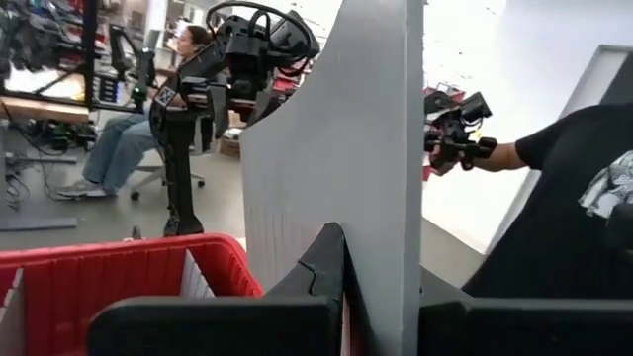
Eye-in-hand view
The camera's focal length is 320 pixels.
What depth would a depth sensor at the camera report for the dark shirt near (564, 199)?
0.749 m
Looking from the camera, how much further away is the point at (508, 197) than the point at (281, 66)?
2.754 m
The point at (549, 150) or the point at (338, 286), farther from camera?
the point at (549, 150)
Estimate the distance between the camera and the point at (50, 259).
0.459 m
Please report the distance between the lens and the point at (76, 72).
1.824 m
